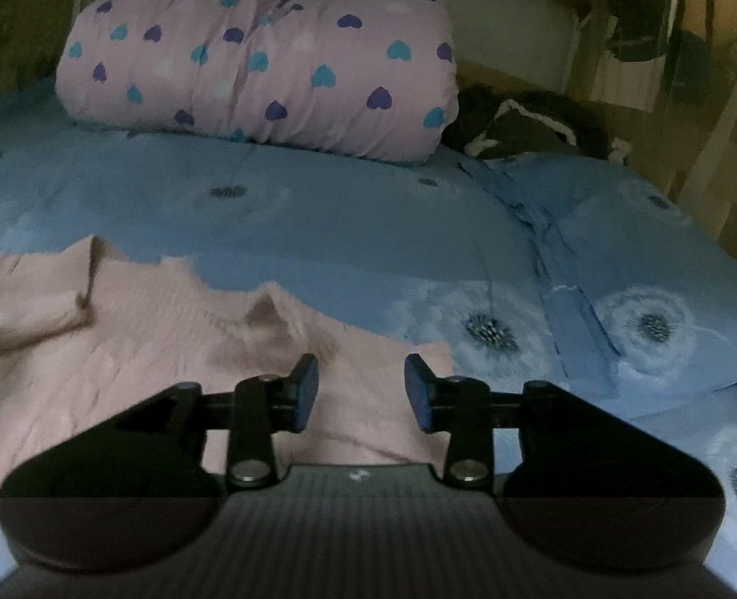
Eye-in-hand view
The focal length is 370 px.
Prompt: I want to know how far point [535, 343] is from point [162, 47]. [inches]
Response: approx 30.1 inches

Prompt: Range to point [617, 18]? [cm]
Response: Approximately 69.3 centimetres.

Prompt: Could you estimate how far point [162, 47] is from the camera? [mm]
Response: I'd estimate 497 millimetres.

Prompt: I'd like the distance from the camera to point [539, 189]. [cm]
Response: Looks like 59.5 centimetres.

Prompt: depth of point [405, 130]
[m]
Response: Somewhere near 0.617 metres.

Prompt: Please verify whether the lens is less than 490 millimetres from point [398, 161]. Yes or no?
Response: no

